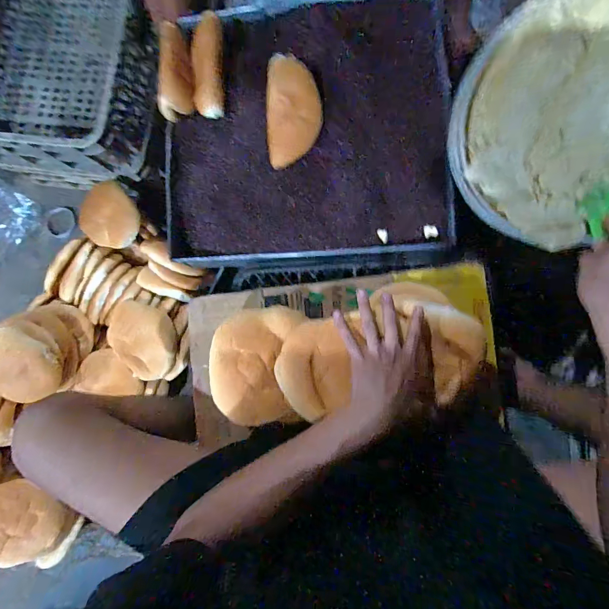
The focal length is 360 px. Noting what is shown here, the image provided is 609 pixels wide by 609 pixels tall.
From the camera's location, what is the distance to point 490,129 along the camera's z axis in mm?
486

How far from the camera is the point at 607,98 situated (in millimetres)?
387

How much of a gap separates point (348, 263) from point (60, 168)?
0.790 m

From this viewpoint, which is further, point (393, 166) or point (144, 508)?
point (393, 166)

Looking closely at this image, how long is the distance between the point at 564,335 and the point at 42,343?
91.7cm

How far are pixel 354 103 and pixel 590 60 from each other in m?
0.330

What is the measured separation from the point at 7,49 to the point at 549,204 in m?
1.261

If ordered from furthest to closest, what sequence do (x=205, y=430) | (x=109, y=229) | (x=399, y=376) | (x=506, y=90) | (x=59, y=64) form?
(x=59, y=64), (x=109, y=229), (x=205, y=430), (x=506, y=90), (x=399, y=376)

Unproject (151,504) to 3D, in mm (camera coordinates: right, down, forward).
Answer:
(-184, 240, 435)

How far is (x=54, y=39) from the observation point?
0.963m

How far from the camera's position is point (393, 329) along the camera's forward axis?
0.443m

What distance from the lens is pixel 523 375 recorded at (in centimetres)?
47.0

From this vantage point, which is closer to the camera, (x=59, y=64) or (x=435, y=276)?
(x=435, y=276)

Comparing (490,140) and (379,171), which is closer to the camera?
(490,140)

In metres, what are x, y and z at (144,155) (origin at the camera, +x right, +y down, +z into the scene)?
(-0.382, -0.356, 0.868)

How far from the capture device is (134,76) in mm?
804

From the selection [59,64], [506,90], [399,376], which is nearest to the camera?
[399,376]

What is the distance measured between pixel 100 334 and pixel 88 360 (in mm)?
64

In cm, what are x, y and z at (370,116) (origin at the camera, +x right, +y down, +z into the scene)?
(11.0, -31.5, 60.8)

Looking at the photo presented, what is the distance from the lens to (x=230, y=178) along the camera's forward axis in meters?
0.647

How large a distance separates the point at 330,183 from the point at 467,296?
0.286 meters

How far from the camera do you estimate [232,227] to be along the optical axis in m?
0.644

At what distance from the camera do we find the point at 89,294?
2.888 ft
